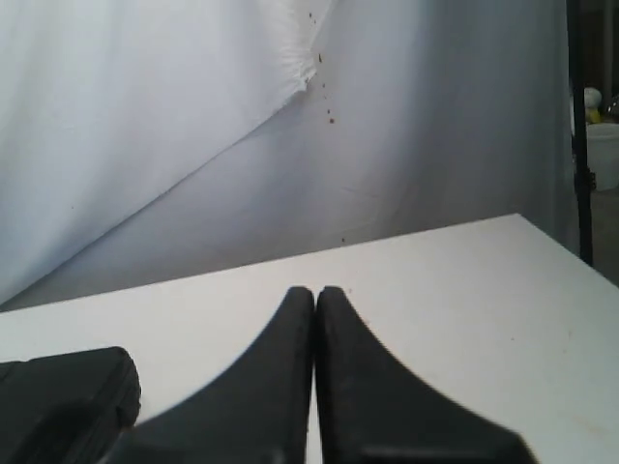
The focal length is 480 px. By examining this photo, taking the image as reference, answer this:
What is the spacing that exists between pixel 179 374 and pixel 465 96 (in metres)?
0.71

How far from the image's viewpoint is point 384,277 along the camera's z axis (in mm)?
617

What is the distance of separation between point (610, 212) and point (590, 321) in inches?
94.21

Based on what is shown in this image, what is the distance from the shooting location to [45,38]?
83.7cm

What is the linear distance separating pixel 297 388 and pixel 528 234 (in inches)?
26.07

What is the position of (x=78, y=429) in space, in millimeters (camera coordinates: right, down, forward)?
(-190, 180, 398)

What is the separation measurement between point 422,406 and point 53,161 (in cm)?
98.3

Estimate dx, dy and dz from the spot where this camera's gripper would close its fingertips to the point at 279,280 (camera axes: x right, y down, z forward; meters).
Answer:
(-0.042, 0.061, 0.543)

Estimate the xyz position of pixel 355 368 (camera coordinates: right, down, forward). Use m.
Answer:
(0.008, 0.025, 0.077)

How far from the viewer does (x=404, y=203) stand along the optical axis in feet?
3.18

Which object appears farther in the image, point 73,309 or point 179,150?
point 179,150

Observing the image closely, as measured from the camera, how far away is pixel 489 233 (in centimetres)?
68.3

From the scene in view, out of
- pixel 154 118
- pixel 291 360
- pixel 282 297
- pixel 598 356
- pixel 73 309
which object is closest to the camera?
pixel 291 360

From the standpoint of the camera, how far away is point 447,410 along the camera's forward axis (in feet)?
0.21

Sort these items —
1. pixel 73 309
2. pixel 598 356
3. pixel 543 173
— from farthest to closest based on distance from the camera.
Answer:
pixel 543 173, pixel 73 309, pixel 598 356

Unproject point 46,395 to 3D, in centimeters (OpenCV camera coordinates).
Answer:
(-22.8, 16.0, 42.1)

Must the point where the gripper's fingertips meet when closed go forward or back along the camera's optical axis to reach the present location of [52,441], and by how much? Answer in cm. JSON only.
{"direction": "forward", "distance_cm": 27.4}

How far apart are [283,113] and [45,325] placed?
52.4 centimetres

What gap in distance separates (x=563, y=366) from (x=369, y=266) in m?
0.28

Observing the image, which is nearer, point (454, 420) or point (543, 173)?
point (454, 420)

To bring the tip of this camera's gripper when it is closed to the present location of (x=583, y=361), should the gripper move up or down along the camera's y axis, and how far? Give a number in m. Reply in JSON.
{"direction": "down", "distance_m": 0.096}

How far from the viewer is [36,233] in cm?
94.7

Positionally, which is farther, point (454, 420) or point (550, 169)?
point (550, 169)

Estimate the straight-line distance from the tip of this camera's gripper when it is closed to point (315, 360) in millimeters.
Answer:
16

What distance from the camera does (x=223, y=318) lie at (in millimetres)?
597

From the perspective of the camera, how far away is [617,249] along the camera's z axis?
2132 mm

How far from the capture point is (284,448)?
5.1cm
